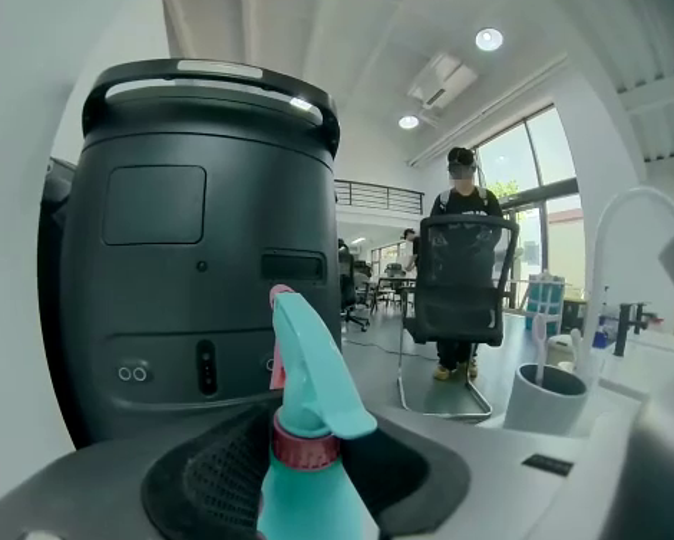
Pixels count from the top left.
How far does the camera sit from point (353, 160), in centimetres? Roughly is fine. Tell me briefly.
Point (353, 160) has a depth from the camera of 543 cm.
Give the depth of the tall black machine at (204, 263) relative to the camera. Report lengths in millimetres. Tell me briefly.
From the lens, the tall black machine at (204, 263) is about 276 mm away.
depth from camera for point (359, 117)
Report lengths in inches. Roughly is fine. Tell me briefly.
From the lens, point (359, 117) is about 205 in away.
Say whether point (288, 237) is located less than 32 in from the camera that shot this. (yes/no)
Yes
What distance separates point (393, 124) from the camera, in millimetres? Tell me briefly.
Point (393, 124) sits 5399 mm from the camera.
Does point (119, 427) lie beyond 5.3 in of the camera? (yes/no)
Yes
